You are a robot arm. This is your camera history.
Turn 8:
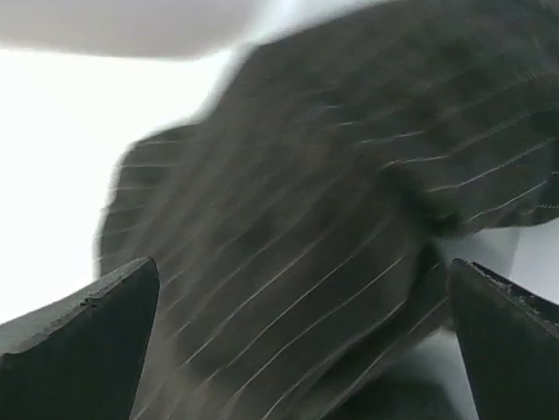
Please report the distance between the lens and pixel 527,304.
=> Measured from the camera, pixel 527,304 is 0.105 meters away.
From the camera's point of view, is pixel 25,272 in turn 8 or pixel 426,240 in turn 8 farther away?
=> Between pixel 426,240 in turn 8 and pixel 25,272 in turn 8, the greater distance from the camera belongs to pixel 25,272 in turn 8.
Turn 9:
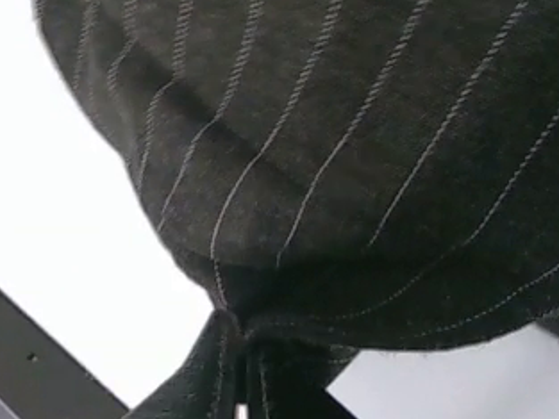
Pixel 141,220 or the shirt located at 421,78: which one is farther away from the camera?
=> Ranking pixel 141,220 and the shirt located at 421,78 by depth, the farther comes out as pixel 141,220.
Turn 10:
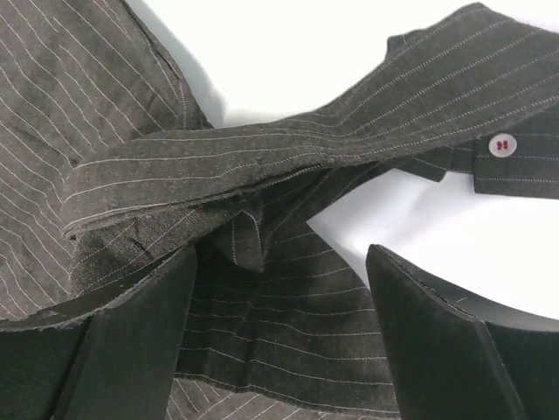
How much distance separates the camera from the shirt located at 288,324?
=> The camera sees the shirt located at 288,324 at a depth of 0.168 meters.
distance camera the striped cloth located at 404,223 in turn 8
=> Along the camera's viewing axis, the striped cloth located at 404,223 in turn 8 is 0.176 meters out.
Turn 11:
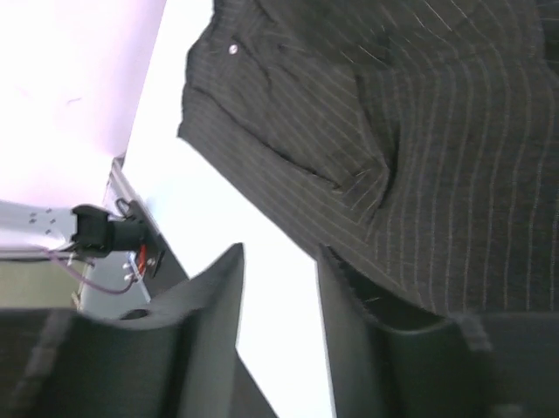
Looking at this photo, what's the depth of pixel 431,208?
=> The range from the camera to pixel 431,208 is 0.261 meters.
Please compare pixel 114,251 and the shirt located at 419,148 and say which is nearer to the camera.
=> Of pixel 114,251 and the shirt located at 419,148, the one in front from the camera's view is the shirt located at 419,148.
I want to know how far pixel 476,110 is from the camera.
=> Seen from the camera, pixel 476,110 lies at a depth of 0.243 meters.
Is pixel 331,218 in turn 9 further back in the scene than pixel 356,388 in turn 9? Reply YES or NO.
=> NO
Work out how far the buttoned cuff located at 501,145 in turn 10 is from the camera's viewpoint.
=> Seen from the camera, the buttoned cuff located at 501,145 in turn 10 lies at a depth of 0.153 meters.
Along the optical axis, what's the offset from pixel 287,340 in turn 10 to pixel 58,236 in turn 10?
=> Seen from the camera, pixel 58,236 in turn 10 lies further off than pixel 287,340 in turn 10 by about 0.062 meters.
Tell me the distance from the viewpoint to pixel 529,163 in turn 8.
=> From where the picture was taken, pixel 529,163 in turn 8 is about 0.172 meters away.
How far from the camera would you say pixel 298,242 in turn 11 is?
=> The distance between the camera and pixel 298,242 in turn 11 comes out to 0.372 meters.
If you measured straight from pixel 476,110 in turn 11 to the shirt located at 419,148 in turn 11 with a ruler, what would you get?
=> As the crow flies, pixel 476,110 in turn 11 to the shirt located at 419,148 in turn 11 is 0.047 meters.
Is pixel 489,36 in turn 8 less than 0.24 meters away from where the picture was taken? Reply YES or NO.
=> YES
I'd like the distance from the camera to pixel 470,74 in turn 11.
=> Pixel 470,74 in turn 11 is at a depth of 0.250 meters.
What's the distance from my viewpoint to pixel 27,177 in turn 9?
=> From the lens, pixel 27,177 in turn 9 is about 0.299 meters away.
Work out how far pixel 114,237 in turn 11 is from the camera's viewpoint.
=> The distance from the camera to pixel 114,237 in turn 11 is 0.632 meters.
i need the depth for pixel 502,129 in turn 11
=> The range from the camera to pixel 502,129 in turn 11 is 0.229 meters.
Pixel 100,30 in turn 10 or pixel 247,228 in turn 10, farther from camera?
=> Of the two, pixel 100,30 in turn 10 and pixel 247,228 in turn 10, the farther is pixel 100,30 in turn 10.
